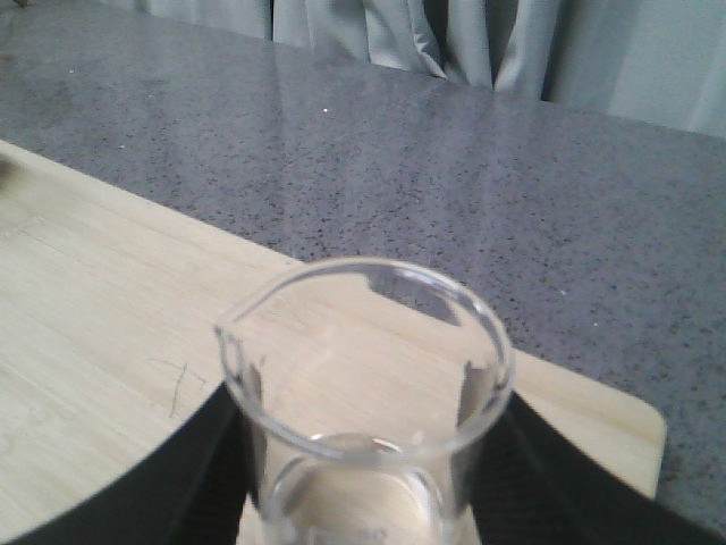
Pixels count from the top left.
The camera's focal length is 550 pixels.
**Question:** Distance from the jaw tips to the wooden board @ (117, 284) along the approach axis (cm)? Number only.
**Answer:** 8.6

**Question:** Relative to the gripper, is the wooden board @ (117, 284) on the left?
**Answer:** yes

